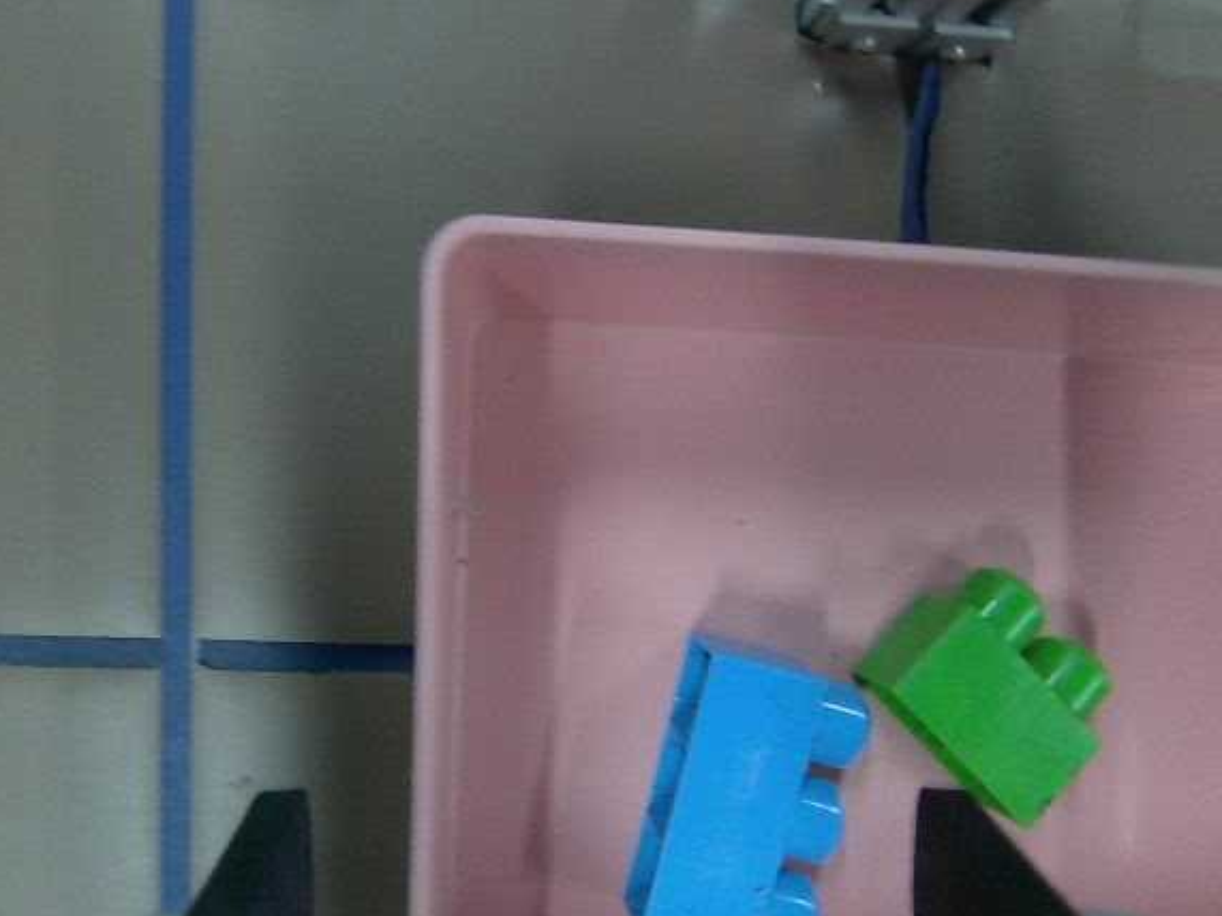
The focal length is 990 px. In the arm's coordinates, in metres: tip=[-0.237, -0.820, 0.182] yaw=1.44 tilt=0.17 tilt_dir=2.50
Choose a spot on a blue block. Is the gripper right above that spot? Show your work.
Blue block: pixel (739, 807)
Spot straight below the gripper: (543, 635)
Error right in the image ≈ 0.058 m
Error up in the image ≈ -0.052 m
Image right, in the arm's axes = (cos(yaw), sin(yaw)) = (cos(1.44), sin(1.44)) = (0.130, 0.991)
Image up, in the arm's axes = (-sin(yaw), cos(yaw)) = (-0.991, 0.130)
Move = error right × image right + error up × image up = 0.058 × (0.130, 0.991) + (-0.052) × (-0.991, 0.130) = (0.059, 0.051) m
New position = tip + move = (-0.237, -0.820) + (0.059, 0.051) = (-0.178, -0.769) m
Length of the move = √(0.059² + 0.051²) = 0.078 m
Lined up (within 0.02 m)? 0.078 ≥ 0.02, so no
